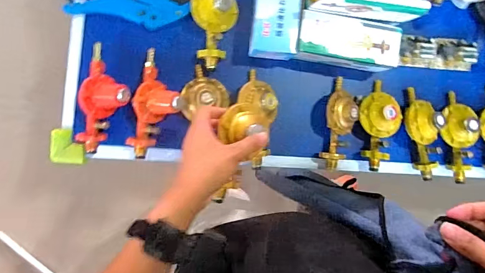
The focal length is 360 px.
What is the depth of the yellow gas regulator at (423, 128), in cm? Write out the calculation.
Opposite edges: (412, 87), (425, 180)
Actual size ≈ 17.6 cm
Size in the image = √((425 - 412)² + (180 - 87)²) = 94 px
Depth = focal length × actual size / size in the image = 360 × 17.6 / 94 = 67.4 cm
